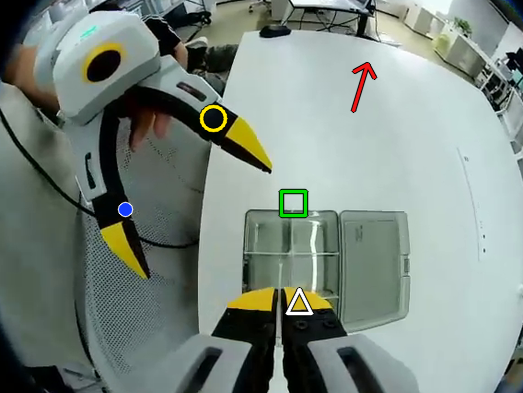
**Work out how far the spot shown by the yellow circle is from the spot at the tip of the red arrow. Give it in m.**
0.522m

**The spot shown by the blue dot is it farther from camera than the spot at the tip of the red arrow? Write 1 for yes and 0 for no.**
0

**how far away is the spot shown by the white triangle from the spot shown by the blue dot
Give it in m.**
0.126m

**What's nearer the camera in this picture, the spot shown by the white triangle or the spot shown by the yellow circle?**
the spot shown by the white triangle

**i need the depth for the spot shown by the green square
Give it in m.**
0.288m

